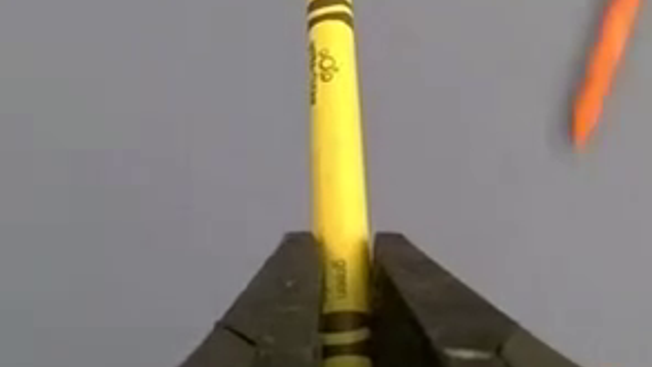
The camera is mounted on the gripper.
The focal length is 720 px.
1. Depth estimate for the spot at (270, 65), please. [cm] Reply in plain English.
The spot at (270, 65) lies at roughly 24.7 centimeters from the camera.
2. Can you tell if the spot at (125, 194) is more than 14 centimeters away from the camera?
yes
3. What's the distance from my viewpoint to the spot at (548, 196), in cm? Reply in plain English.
From the viewpoint of this photo, the spot at (548, 196) is 27.5 centimeters away.
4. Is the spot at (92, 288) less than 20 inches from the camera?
yes
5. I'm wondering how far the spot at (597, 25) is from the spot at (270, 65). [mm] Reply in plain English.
Between the spot at (270, 65) and the spot at (597, 25), the distance is 143 millimeters.
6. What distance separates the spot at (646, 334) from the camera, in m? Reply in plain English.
Along the camera's viewing axis, the spot at (646, 334) is 0.276 meters out.
